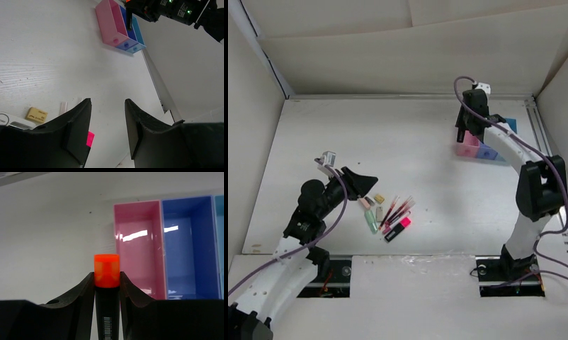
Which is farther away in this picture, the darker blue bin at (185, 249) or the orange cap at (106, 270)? The darker blue bin.
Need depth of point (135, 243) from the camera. 0.278 m.
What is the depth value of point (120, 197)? 0.290 m.
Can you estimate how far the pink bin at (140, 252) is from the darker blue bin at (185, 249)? 0.087 m.
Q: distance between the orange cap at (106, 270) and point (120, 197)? 0.211 m.
